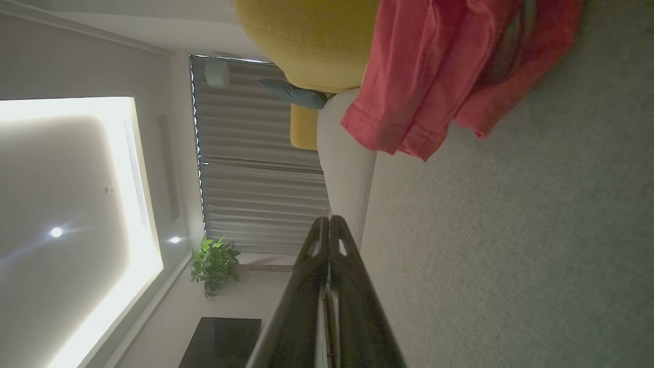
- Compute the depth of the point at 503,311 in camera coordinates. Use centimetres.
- about 15 cm
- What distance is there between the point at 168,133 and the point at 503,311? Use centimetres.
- about 418 cm
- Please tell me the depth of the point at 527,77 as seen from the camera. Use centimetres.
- about 12 cm
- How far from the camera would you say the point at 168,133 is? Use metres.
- about 3.46 m
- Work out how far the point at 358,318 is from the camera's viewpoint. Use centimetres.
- about 6 cm
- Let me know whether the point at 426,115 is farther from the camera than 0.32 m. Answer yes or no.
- no
